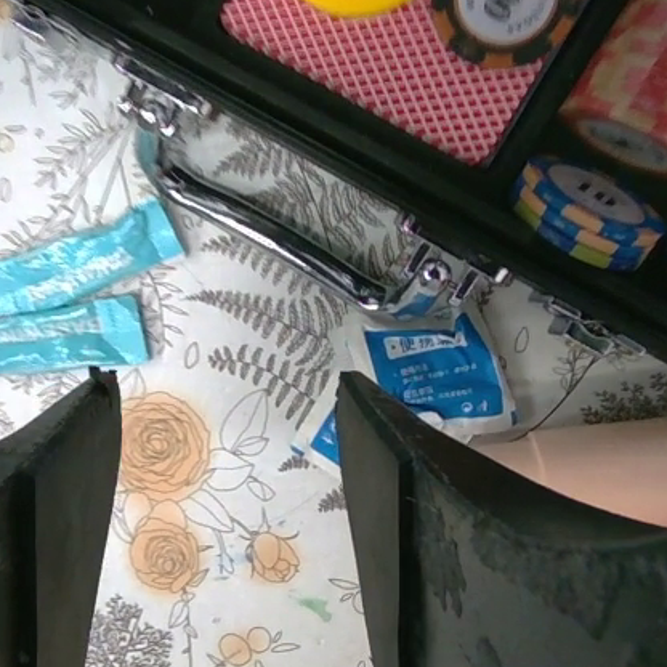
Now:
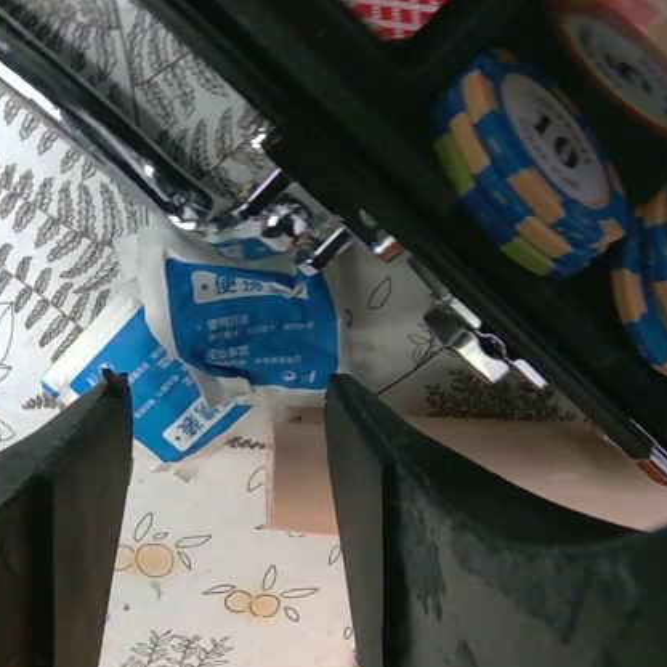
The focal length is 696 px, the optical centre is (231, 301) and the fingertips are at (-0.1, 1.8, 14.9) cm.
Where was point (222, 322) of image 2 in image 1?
[410, 370]
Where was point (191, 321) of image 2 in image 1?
[389, 371]
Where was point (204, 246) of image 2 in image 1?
[387, 317]
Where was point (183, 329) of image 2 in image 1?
[384, 378]
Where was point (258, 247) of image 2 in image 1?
[421, 300]
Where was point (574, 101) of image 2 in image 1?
[611, 175]
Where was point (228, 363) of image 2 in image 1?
[420, 400]
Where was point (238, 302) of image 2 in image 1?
[418, 355]
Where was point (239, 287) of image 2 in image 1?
[417, 345]
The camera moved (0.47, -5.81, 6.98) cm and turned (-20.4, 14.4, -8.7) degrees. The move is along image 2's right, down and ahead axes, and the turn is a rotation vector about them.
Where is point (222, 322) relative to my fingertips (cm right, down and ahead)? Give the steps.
Match in image 1: (410, 370)
Lens distortion: small
Without the rotation = (410, 370) rotated by (20.4, -14.4, 8.7) degrees = (239, 132)
Disparity in y = 132 − 322 = -190 px
Pixels from centre = 132 − 301 = -169 px
Depth = (focal length × move down − pixels from centre × move ahead) ÷ disparity = (696 × (-5.81) − (-169) × 6.98) ÷ (-190) = (-4043.76 − (-1179.62)) ÷ (-190) = -2864.14 ÷ (-190) = 15.1 cm
Right of the camera = (x − centre x) × depth ÷ focal length = (222 − 231) × 15.1 ÷ 696 = -0.2 cm
Down from the camera = (y − centre y) × depth ÷ focal length = (322 − 301) × 15.1 ÷ 696 = 0.5 cm
From the fingertips = (right, down, depth) − fingertips = (-0.2, 0.5, 15.1) − (-0.1, 1.8, 14.9) = (-0.1, -1.3, 0.2) cm
If I closed now, would that point be between the fingertips? maybe
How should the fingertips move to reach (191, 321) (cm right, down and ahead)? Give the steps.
Match in image 1: (389, 371)
Lens distortion: small
Without the rotation = (389, 371) rotated by (20.4, -14.4, 8.7) degrees = (219, 130)
Disparity in y = 130 − 321 = -191 px
Pixels from centre = 130 − 301 = -171 px
Depth = (focal length × move down − pixels from centre × move ahead) ÷ disparity = (696 × (-5.81) − (-171) × 6.98) ÷ (-191) = (-4043.76 − (-1193.58)) ÷ (-191) = -2850.18 ÷ (-191) = 14.9 cm
Right of the camera = (x − centre x) × depth ÷ focal length = (191 − 231) × 14.9 ÷ 696 = -0.9 cm
Down from the camera = (y − centre y) × depth ÷ focal length = (321 − 301) × 14.9 ÷ 696 = 0.4 cm
From the fingertips = (right, down, depth) − fingertips = (-0.9, 0.4, 14.9) − (-0.1, 1.8, 14.9) = (-0.8, -1.4, 0.0) cm
If I closed now, would that point be between the fingertips? maybe
